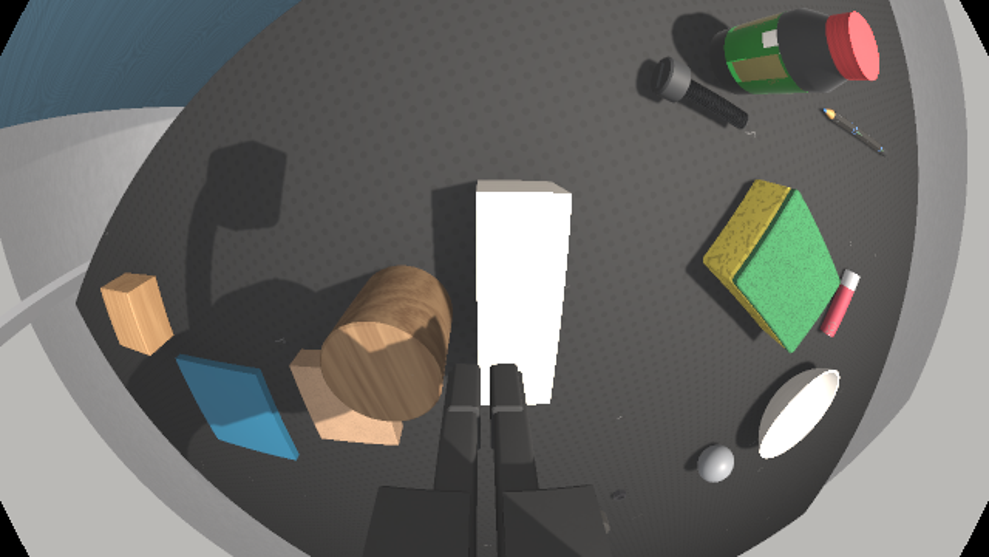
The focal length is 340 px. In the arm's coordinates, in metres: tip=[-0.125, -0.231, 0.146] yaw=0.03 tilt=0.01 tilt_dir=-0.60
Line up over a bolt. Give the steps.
Bolt: pixel (676, 82)
Spot straight below the gripper: (483, 316)
Gap right in the image: about 0.092 m
Gap up in the image: about 0.111 m
Image right, in the arm's axes = (cos(yaw), sin(yaw)) = (cos(0.03), sin(0.03)) = (1.000, 0.030)
Image up, in the arm's axes = (-sin(yaw), cos(yaw)) = (-0.030, 1.000)
Move = gap right * image right + gap up * image up = 0.092 * (1.000, 0.030) + 0.111 * (-0.030, 1.000) = (0.089, 0.114) m
New position = tip + move = (-0.125, -0.231) + (0.089, 0.114) = (-0.036, -0.117) m
Distance to move = sqrt(0.089^2 + 0.114^2) = 0.145 m
Lined up before the move (within 0.02 m)? 0.145 >= 0.02, so no
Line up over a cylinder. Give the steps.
Cylinder: pixel (391, 345)
Spot straight below the gripper: (483, 316)
Gap right in the image: about -0.037 m
Gap up in the image: about -0.001 m
Image right, in the arm's axes = (cos(yaw), sin(yaw)) = (cos(0.03), sin(0.03)) = (1.000, 0.030)
Image up, in the arm's axes = (-sin(yaw), cos(yaw)) = (-0.030, 1.000)
Move = gap right * image right + gap up * image up = -0.037 * (1.000, 0.030) + (-0.001) * (-0.030, 1.000) = (-0.037, -0.002) m
New position = tip + move = (-0.125, -0.231) + (-0.037, -0.002) = (-0.162, -0.233) m
Distance to move = sqrt((-0.037)^2 + (-0.002)^2) = 0.037 m
Lined up before the move (within 0.02 m)? 0.037 >= 0.02, so no
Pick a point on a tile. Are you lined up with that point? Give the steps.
Tile: pixel (237, 406)
Spot straight below the gripper: (483, 316)
Gap right in the image: about -0.216 m
Gap up in the image: about -0.115 m
Image right, in the arm's axes = (cos(yaw), sin(yaw)) = (cos(0.03), sin(0.03)) = (1.000, 0.030)
Image up, in the arm's axes = (-sin(yaw), cos(yaw)) = (-0.030, 1.000)
Move = gap right * image right + gap up * image up = -0.216 * (1.000, 0.030) + (-0.115) * (-0.030, 1.000) = (-0.213, -0.121) m
New position = tip + move = (-0.125, -0.231) + (-0.213, -0.121) = (-0.338, -0.352) m
Distance to move = sqrt((-0.213)^2 + (-0.121)^2) = 0.245 m
Lined up (within 0.02 m)? 0.245 >= 0.02, so no
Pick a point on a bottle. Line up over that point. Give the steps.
Bottle: pixel (782, 59)
Spot straight below the gripper: (483, 316)
Gap right in the image: about 0.134 m
Gap up in the image: about 0.131 m
Image right, in the arm's axes = (cos(yaw), sin(yaw)) = (cos(0.03), sin(0.03)) = (1.000, 0.030)
Image up, in the arm's axes = (-sin(yaw), cos(yaw)) = (-0.030, 1.000)
Move = gap right * image right + gap up * image up = 0.134 * (1.000, 0.030) + 0.131 * (-0.030, 1.000) = (0.130, 0.135) m
New position = tip + move = (-0.125, -0.231) + (0.130, 0.135) = (0.005, -0.096) m
Distance to move = sqrt(0.130^2 + 0.135^2) = 0.187 m
Lined up before the move (within 0.02 m)? 0.187 >= 0.02, so no
